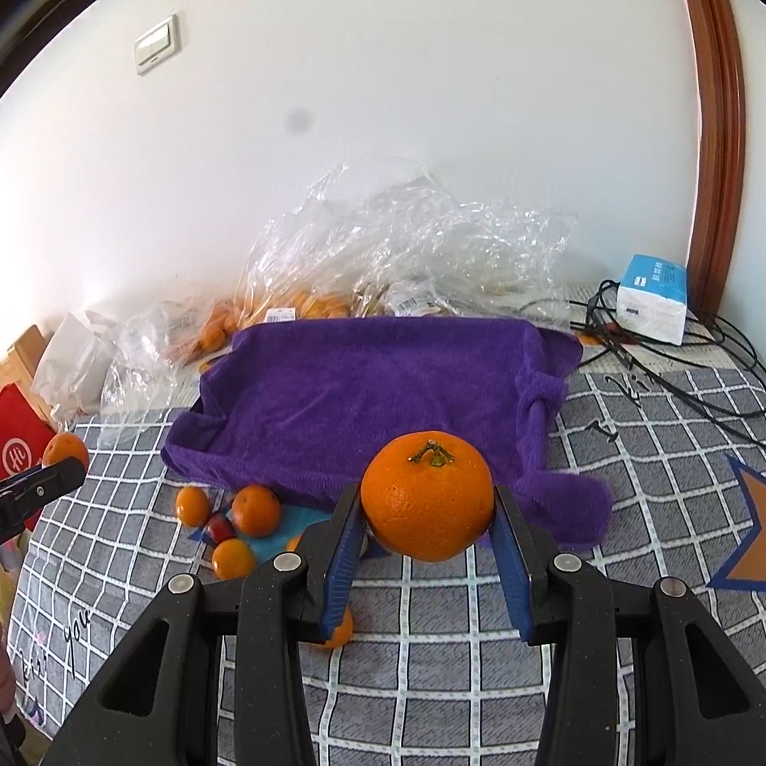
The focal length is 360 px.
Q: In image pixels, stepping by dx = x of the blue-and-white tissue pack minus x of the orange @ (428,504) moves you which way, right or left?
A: right
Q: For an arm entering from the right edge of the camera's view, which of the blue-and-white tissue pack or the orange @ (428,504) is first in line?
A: the blue-and-white tissue pack
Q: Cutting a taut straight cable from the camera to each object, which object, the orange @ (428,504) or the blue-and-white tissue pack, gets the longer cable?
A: the blue-and-white tissue pack
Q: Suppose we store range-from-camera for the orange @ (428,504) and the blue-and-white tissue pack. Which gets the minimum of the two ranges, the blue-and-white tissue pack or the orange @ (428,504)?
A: the orange
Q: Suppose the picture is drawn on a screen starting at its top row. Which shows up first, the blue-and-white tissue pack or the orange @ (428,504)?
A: the blue-and-white tissue pack
